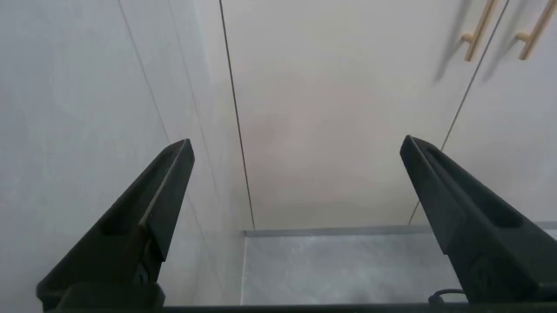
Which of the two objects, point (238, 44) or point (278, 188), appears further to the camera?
point (278, 188)

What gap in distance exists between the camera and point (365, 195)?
2.131ft

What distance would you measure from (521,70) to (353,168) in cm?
32.0

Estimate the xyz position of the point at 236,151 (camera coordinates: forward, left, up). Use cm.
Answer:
(54.9, 8.0, 1.6)

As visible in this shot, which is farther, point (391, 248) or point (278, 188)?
point (391, 248)

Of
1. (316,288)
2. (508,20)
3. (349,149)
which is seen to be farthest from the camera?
(316,288)

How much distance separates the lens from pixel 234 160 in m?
0.57

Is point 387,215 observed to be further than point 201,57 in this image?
Yes

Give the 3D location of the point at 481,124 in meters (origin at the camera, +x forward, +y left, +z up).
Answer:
(0.531, -0.386, 0.067)

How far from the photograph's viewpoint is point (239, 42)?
1.368ft

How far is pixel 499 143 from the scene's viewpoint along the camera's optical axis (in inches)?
22.14

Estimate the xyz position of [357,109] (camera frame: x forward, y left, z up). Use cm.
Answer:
(49.8, -13.9, 9.0)

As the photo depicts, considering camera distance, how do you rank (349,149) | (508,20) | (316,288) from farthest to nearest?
1. (316,288)
2. (349,149)
3. (508,20)

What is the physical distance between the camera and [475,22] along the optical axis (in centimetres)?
40.0

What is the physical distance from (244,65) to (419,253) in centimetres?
78.7

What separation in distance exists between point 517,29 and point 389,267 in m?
0.67

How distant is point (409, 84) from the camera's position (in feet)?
1.53

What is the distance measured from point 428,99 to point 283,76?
0.837 feet

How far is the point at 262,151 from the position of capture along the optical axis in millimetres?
555

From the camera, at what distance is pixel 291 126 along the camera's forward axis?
0.52 metres

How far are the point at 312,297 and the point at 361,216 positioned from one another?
0.935 ft

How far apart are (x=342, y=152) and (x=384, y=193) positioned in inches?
6.61

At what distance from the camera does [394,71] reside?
0.45 metres
